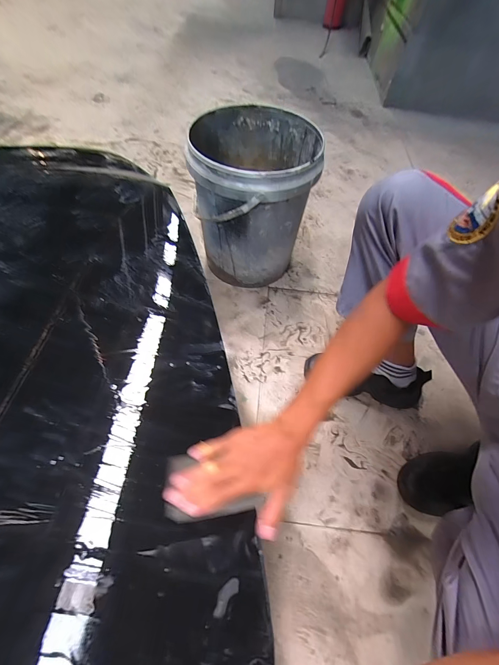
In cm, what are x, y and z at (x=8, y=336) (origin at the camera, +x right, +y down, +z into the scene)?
(-37.1, 0.6, 44.7)

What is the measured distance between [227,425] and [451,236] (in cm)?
35.4

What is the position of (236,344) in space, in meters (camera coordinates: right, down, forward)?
(-0.035, 0.034, 0.779)

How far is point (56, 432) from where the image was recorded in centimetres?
38.3

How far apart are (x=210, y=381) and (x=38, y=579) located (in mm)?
291

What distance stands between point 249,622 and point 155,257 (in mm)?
572

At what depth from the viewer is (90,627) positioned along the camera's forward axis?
0.298 metres

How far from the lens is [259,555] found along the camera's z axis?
0.360 meters

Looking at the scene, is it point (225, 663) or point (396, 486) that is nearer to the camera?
point (225, 663)

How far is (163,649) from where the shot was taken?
30.1 centimetres

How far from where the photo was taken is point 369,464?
64.3 centimetres

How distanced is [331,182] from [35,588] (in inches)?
55.79

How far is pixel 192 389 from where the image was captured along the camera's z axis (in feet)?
1.457

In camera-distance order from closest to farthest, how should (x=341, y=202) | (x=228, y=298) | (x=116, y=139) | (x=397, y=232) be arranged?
(x=397, y=232) → (x=228, y=298) → (x=341, y=202) → (x=116, y=139)

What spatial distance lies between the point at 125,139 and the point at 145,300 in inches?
46.28

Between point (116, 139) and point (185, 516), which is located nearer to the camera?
point (185, 516)

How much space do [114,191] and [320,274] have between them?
62.2cm

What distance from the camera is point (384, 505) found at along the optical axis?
60.4 centimetres

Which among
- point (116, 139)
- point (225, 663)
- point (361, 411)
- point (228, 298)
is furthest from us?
point (116, 139)

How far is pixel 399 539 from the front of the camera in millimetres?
575

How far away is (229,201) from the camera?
0.626m

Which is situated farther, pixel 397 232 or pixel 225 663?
pixel 397 232

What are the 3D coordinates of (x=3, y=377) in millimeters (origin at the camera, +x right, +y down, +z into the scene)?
(-350, 64, 412)
